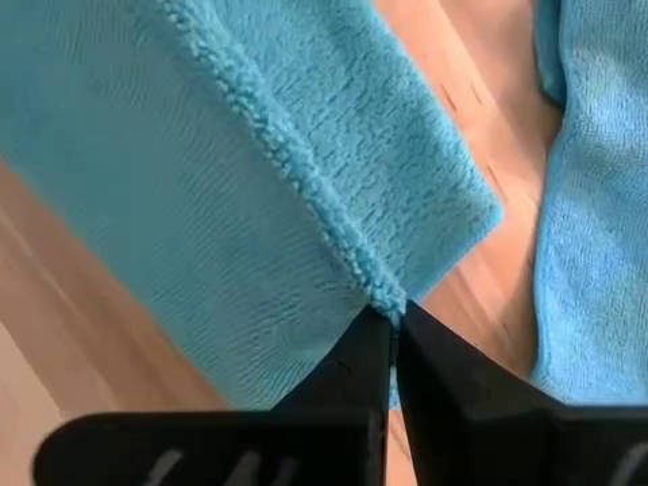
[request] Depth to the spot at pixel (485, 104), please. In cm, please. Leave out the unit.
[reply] 20.0
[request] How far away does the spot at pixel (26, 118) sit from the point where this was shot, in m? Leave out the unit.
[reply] 0.163
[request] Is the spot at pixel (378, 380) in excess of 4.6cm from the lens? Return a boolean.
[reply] True
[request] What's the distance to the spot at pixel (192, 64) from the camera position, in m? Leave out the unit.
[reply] 0.142
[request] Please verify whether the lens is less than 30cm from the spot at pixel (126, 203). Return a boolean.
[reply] True
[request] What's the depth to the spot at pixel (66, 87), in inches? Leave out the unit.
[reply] 6.2
